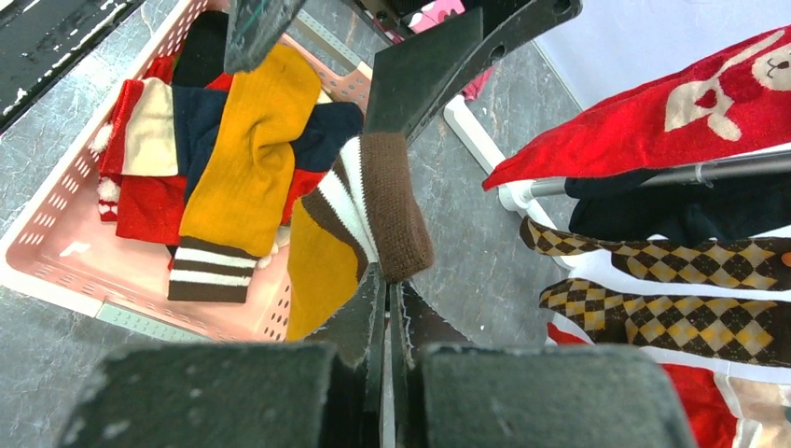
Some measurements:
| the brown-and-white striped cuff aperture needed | 0.07 metres |
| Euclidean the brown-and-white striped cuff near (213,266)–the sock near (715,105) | 0.39 metres |
